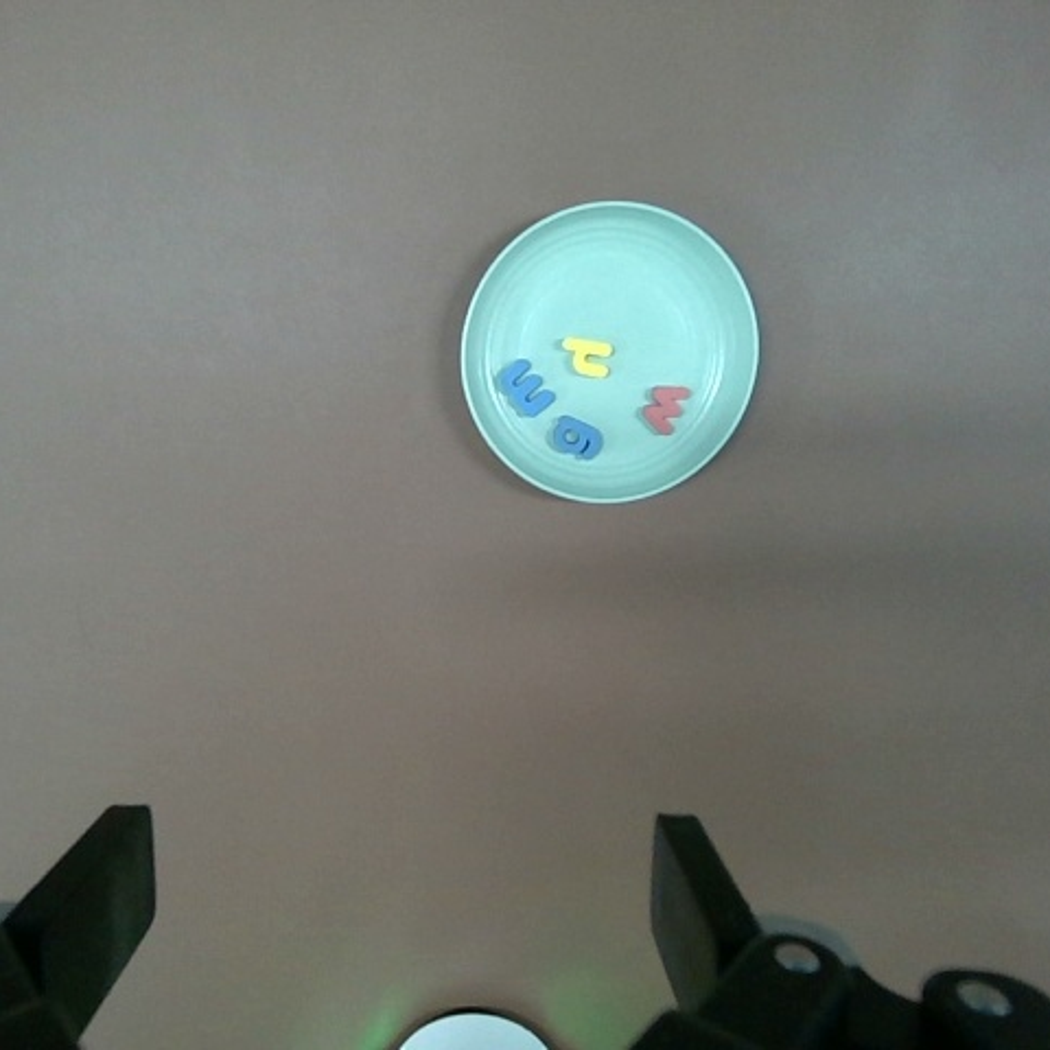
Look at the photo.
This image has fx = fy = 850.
The whole blue plate less wide than 0.3 m? (Y/N)
=> Y
Depth of the whole blue plate from the viewer? [meters] Roughly is fine. Answer in a sentence.
=> It's roughly 0.59 m from the lens.
